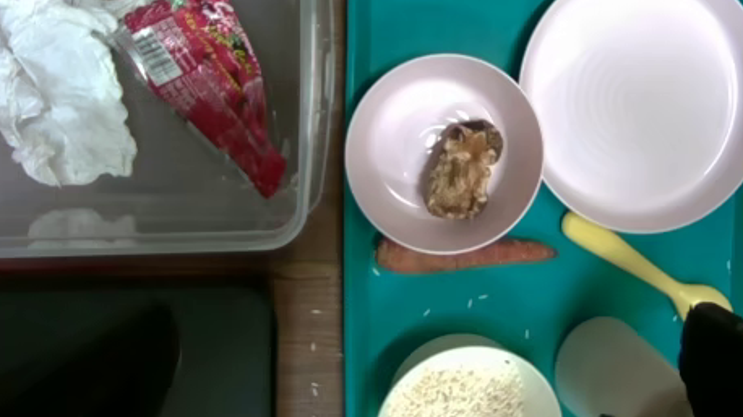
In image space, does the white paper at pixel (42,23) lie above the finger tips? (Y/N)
Y
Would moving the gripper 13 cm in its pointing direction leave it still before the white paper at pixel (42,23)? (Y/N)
Y
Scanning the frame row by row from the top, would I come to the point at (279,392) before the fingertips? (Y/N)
N
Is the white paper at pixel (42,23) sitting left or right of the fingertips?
left
